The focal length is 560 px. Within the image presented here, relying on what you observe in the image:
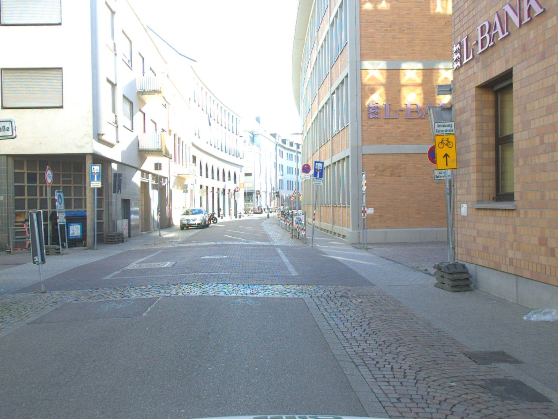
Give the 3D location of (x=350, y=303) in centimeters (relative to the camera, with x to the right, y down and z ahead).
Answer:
(118, 147, 930)

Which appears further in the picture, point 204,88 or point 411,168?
point 204,88

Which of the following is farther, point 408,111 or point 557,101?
point 408,111

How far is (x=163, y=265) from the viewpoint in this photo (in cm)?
1468

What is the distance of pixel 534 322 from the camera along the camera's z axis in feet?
25.1

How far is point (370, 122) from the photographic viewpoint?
22706 mm

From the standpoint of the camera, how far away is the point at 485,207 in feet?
33.1

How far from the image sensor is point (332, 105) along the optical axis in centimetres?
2760

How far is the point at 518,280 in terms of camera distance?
29.4ft

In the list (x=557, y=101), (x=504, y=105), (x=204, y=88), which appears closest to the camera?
(x=557, y=101)

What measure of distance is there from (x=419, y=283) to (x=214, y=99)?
66.4 metres

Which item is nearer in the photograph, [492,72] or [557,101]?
[557,101]

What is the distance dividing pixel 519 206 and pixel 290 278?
5.01m

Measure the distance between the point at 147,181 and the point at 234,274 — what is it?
23.1 meters

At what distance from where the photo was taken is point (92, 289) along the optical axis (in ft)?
36.1

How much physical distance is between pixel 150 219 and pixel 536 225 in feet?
95.3

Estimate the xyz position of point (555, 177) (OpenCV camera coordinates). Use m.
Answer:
(3.81, -0.42, 7.83)

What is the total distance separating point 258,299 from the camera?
9.29m

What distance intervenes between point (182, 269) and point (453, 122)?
7.09 m

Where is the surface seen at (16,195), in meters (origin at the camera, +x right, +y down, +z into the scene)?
(-10.51, -0.52, 22.32)

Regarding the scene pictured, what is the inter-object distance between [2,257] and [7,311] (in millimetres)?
11785

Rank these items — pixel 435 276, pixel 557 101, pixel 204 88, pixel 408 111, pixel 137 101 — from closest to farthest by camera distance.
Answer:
pixel 557 101, pixel 435 276, pixel 408 111, pixel 137 101, pixel 204 88

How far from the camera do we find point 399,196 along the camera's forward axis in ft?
74.8
